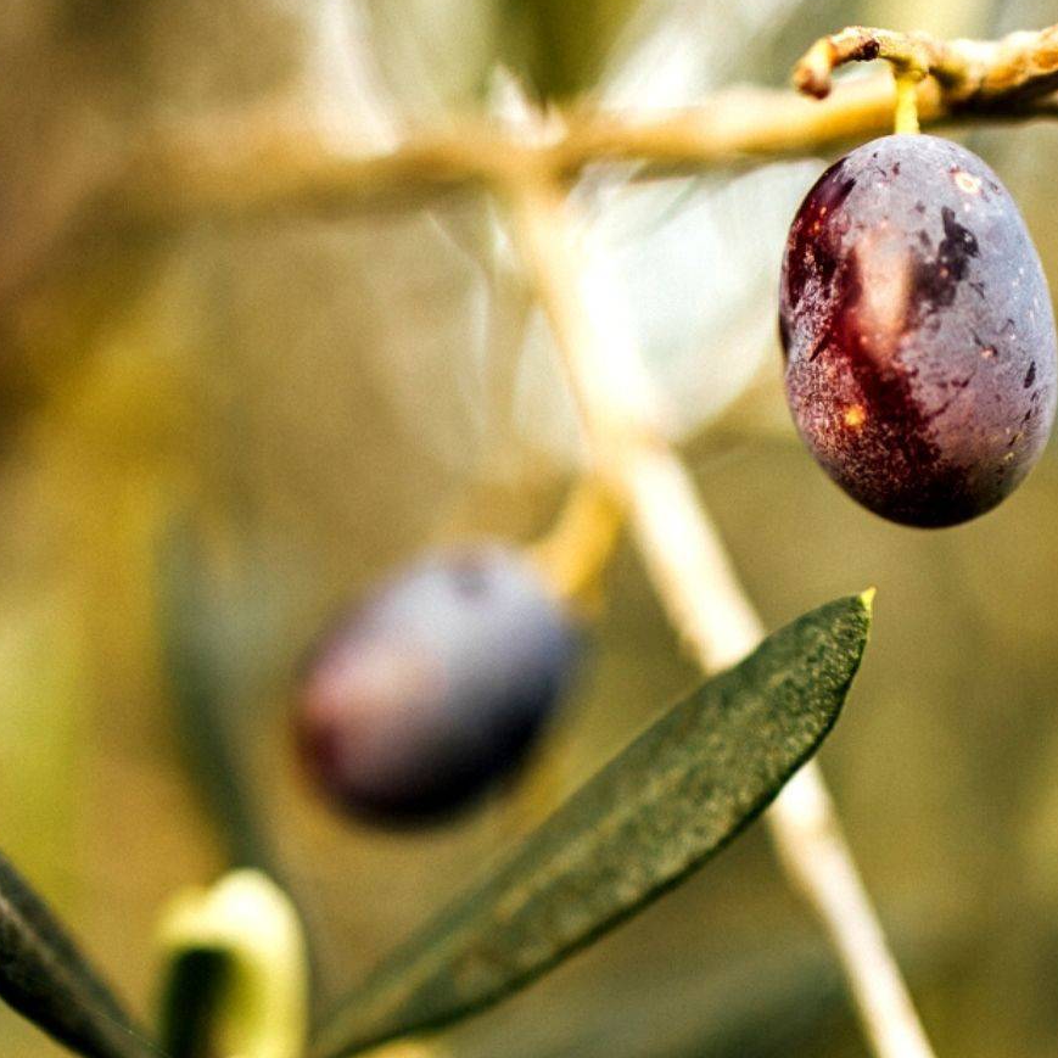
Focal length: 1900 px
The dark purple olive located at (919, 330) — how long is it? roughly 1.9 centimetres
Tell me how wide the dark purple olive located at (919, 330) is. roughly 1.3 centimetres
